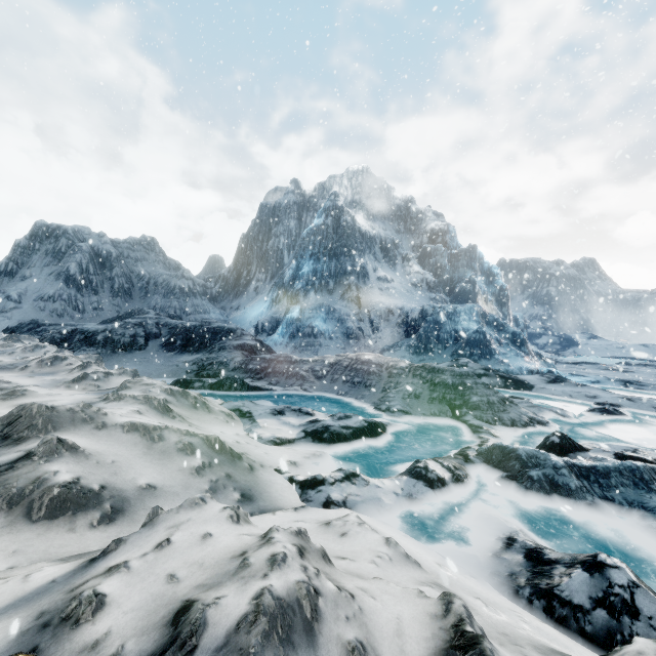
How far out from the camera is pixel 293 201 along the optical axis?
1988 inches

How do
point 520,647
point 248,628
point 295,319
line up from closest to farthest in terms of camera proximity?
point 248,628, point 520,647, point 295,319

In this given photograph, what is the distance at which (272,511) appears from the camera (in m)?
4.63

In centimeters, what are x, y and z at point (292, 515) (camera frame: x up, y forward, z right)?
(-262, 459, -49)

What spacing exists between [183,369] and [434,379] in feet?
37.6

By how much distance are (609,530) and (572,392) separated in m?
13.3

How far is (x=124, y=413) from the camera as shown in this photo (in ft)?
19.9

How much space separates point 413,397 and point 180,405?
7798 millimetres

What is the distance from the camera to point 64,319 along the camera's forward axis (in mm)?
27391

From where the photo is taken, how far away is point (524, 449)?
712 cm

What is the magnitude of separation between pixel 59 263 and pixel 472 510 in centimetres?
3825

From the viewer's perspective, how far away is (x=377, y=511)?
5195 mm

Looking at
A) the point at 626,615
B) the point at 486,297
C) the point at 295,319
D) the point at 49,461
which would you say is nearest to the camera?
the point at 626,615

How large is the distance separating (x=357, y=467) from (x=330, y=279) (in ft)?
102

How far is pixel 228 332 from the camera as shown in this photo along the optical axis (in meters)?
19.2

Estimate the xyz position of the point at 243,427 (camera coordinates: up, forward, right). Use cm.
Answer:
(-258, 848, -219)

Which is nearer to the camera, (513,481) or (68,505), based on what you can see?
(68,505)

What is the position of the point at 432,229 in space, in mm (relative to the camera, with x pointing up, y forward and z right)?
(14400, 47750, 15146)

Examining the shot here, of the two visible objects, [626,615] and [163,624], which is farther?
[626,615]

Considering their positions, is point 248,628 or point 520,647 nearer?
point 248,628

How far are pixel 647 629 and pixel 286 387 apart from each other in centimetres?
1203

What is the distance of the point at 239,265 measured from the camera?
161 feet

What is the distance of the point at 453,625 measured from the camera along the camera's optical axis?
81.4 inches
